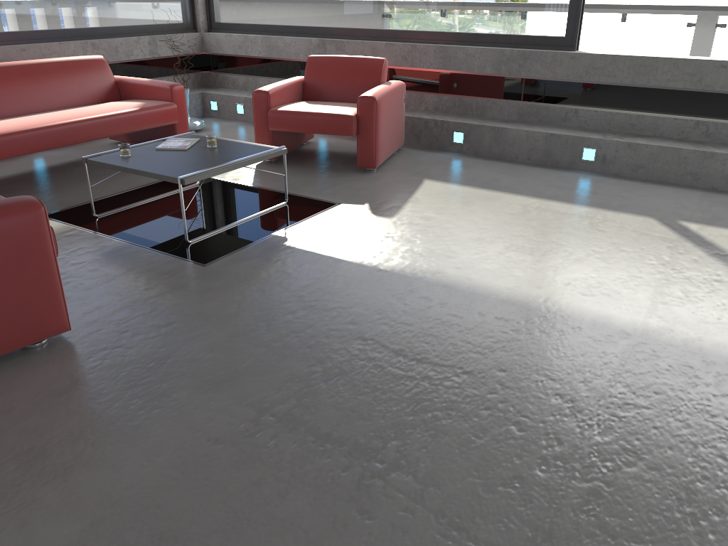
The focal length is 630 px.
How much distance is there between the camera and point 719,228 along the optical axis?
14.1 ft

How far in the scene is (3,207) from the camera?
2561mm

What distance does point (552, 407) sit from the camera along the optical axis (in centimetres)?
245

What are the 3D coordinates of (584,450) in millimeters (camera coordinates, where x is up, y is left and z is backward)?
(-626, -777, -2226)

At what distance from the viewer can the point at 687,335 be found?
2973mm

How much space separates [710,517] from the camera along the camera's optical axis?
1.94 meters

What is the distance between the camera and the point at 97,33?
22.8 ft

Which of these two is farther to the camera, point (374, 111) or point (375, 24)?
point (375, 24)

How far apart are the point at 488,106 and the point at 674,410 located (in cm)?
450

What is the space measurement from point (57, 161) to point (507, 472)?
5.34 metres

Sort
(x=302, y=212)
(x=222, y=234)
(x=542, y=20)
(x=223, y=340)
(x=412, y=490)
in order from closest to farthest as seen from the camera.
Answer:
(x=412, y=490) → (x=223, y=340) → (x=222, y=234) → (x=302, y=212) → (x=542, y=20)

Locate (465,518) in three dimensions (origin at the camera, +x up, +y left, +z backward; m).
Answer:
(-0.75, -0.31, -1.94)

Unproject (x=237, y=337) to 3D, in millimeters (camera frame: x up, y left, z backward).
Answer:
(-300, 587, -2935)

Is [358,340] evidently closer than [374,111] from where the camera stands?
Yes

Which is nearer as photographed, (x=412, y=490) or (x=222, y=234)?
(x=412, y=490)

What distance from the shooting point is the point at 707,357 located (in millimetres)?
2789

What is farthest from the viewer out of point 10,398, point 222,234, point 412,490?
point 222,234

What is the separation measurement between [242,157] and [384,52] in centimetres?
308

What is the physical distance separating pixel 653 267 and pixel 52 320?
322 centimetres

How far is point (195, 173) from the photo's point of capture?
392 cm

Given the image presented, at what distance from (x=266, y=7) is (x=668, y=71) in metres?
4.62

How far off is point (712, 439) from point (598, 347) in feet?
2.21

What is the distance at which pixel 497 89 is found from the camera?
20.5 ft
